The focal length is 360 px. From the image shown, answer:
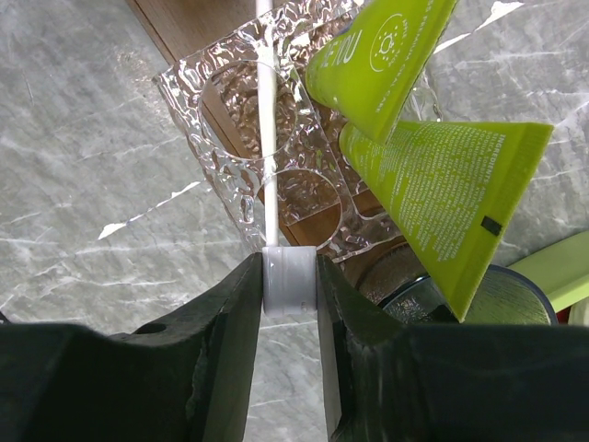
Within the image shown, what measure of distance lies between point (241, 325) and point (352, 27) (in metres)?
0.096

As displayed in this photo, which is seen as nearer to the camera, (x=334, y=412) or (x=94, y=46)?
(x=334, y=412)

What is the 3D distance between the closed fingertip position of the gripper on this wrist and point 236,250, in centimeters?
12.9

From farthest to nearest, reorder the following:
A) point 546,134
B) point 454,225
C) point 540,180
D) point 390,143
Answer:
point 540,180 → point 390,143 → point 454,225 → point 546,134

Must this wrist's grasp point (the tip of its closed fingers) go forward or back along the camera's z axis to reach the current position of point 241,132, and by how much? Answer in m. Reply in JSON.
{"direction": "forward", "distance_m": 0.065}

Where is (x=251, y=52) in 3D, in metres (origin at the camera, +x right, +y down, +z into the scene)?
(-0.019, -0.063, 0.135)

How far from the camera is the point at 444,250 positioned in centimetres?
9.4

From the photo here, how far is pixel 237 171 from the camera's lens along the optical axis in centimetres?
14.8

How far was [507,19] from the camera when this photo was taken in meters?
0.229

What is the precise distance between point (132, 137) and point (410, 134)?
19.5cm

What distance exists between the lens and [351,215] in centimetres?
15.4

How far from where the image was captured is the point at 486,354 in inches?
1.25

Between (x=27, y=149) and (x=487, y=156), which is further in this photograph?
(x=27, y=149)

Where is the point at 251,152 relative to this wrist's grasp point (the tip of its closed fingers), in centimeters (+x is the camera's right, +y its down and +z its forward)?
(-2.4, -5.9, 6.9)

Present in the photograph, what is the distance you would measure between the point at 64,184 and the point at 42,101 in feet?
0.181

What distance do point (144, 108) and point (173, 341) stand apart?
21.4 centimetres

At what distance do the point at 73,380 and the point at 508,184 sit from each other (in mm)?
83

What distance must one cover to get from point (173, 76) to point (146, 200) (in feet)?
0.466

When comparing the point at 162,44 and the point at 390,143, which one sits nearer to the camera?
the point at 390,143

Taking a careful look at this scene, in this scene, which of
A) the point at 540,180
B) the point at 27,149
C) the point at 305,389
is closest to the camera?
the point at 27,149

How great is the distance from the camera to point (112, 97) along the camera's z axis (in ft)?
0.767

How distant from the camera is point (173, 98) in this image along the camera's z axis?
0.137 meters

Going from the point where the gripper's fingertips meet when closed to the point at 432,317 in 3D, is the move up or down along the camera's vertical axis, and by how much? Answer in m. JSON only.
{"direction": "down", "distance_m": 0.037}

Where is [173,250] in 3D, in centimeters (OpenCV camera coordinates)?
(-9.5, 2.4, 26.8)

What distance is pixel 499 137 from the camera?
0.268 ft

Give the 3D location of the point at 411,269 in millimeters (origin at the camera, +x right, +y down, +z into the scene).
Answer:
(43, 19, 139)

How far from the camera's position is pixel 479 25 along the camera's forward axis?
0.229 metres
